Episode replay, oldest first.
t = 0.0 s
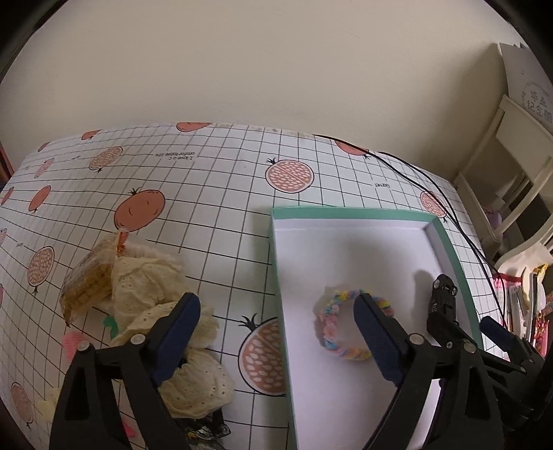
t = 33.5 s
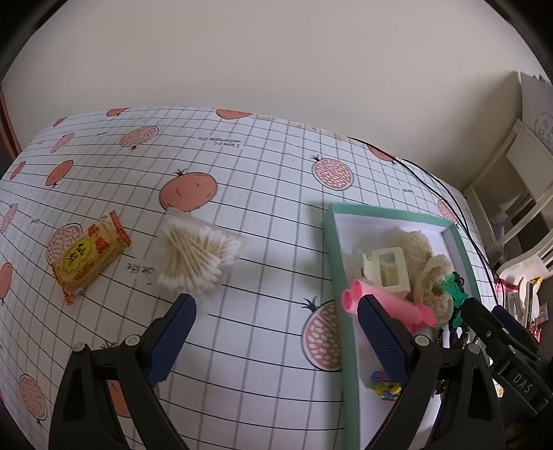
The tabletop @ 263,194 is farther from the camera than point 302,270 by 0.04 m.
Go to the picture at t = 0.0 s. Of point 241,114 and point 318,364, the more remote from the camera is point 241,114.
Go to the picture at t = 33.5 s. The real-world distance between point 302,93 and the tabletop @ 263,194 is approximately 0.27 m.
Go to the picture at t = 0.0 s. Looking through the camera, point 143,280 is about 0.12 m away.
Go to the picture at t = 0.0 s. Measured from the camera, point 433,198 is 0.30 m away.
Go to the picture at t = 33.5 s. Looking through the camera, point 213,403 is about 0.13 m away.
